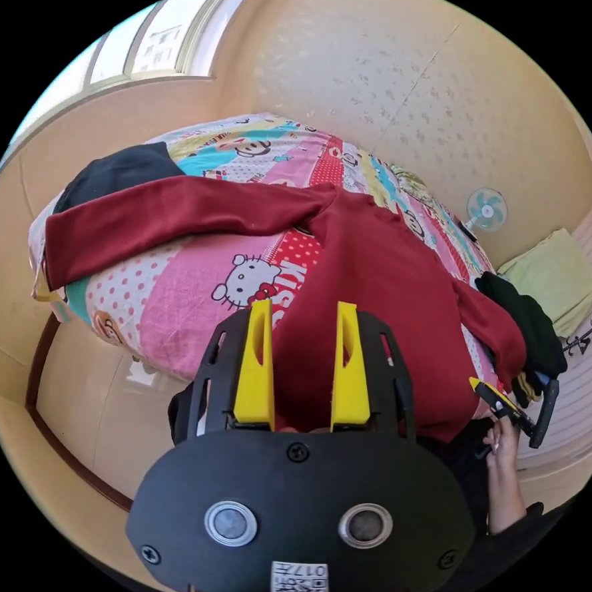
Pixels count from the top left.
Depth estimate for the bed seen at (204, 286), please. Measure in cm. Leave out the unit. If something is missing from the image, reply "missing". 22.7
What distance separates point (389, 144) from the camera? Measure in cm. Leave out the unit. 114.2
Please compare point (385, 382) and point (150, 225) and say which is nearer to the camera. point (385, 382)
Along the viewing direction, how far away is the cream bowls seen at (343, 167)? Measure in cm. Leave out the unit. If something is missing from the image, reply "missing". missing
